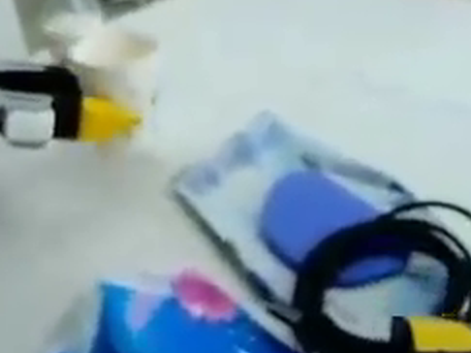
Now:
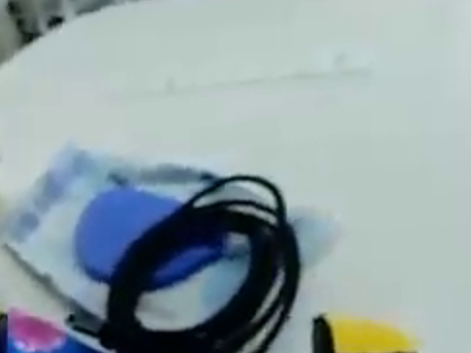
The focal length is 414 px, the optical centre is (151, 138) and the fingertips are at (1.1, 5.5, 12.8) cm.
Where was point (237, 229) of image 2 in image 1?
[426, 252]
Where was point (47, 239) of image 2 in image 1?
[230, 203]
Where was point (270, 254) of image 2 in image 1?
[463, 288]
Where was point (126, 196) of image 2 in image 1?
[318, 183]
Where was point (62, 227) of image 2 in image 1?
[249, 196]
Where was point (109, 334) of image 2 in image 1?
[305, 326]
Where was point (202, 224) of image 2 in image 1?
[397, 237]
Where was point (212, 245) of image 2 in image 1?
[397, 259]
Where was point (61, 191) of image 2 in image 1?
[251, 156]
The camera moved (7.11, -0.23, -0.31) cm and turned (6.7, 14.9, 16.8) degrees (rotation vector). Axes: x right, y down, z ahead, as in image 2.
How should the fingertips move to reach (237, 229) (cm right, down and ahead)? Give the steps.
Same point in image 1: (426, 252)
Lens distortion: too large to triangulate
Estimated depth ≈ 21.5 cm
Right of the camera ≈ 4.6 cm
Down from the camera ≈ 4.9 cm
Offset = (right, down, depth) - fingertips = (4.6, 4.9, 21.5) - (1.1, 5.5, 12.8) = (3.5, -0.6, 8.7) cm
Between the fingers? no
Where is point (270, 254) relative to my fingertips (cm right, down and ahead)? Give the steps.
Same point in image 1: (463, 288)
Lens distortion: too large to triangulate
Estimated depth ≈ 18.2 cm
Right of the camera ≈ 5.6 cm
Down from the camera ≈ 5.4 cm
Offset = (right, down, depth) - fingertips = (5.6, 5.4, 18.2) - (1.1, 5.5, 12.8) = (4.5, -0.1, 5.4) cm
Between the fingers? no
